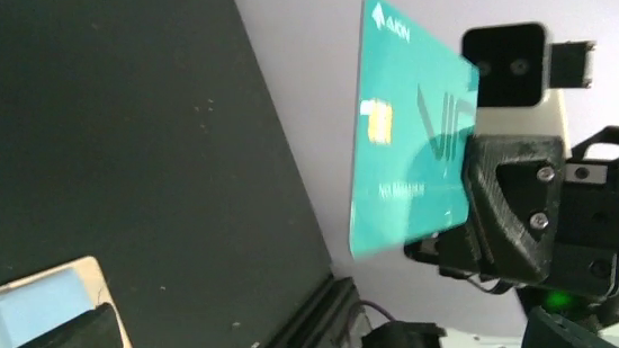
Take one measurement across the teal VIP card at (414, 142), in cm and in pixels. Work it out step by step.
Actual size ≈ 5.4 cm
Endpoints: (408, 241), (421, 28)
Size in the image = √((421 - 408)² + (241 - 28)²) = 213 px
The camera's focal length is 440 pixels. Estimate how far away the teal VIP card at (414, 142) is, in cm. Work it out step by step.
Distance = focal length × actual size / size in the image = 440 × 5.4 / 213 = 11.2 cm
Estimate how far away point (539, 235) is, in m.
0.183
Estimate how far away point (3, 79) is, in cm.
26.8
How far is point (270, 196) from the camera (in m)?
0.583
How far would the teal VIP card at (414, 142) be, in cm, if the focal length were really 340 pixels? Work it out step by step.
Distance = focal length × actual size / size in the image = 340 × 5.4 / 213 = 8.6 cm
